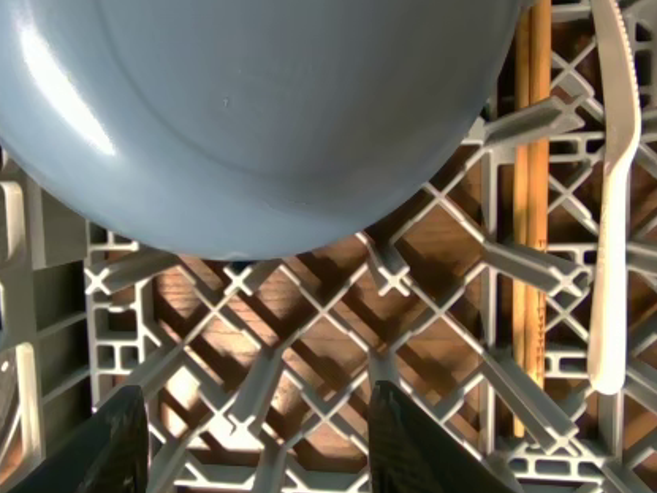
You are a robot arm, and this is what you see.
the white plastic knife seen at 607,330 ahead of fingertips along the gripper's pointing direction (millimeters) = 108
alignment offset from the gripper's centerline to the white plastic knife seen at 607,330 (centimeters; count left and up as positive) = -14.7, -5.3
